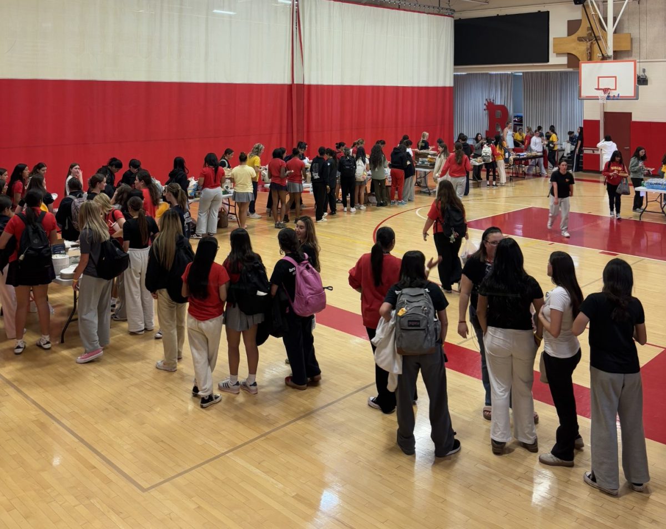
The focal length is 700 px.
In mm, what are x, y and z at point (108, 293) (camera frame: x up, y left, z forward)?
(-289, 2270, 7066)

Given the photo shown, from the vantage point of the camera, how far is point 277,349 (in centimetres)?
744

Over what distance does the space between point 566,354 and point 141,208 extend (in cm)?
444

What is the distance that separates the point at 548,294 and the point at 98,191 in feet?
18.7

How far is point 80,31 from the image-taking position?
14.7m

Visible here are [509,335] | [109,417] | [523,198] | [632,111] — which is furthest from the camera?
[632,111]

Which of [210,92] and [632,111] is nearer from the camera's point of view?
[210,92]

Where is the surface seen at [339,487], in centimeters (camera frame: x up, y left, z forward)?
(-154, -4, 484)

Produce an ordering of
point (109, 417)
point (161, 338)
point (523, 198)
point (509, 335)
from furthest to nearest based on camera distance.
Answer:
point (523, 198)
point (161, 338)
point (109, 417)
point (509, 335)

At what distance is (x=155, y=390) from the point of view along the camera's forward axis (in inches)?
254

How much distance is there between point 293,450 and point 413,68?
63.9ft

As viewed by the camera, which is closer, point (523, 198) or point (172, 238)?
point (172, 238)

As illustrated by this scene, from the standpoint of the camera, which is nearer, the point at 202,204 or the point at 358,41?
the point at 202,204

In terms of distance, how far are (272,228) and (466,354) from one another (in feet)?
23.8

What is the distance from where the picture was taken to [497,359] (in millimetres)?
4961

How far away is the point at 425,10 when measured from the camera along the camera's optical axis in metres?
23.1

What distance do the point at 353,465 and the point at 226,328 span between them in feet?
5.71

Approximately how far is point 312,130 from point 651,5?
1016 cm

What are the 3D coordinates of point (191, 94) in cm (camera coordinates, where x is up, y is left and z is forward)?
(415, 344, 1703)

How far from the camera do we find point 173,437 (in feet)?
18.2

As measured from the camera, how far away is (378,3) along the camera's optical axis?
2141 centimetres

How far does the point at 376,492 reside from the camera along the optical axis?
4762 millimetres

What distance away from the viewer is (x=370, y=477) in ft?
16.3
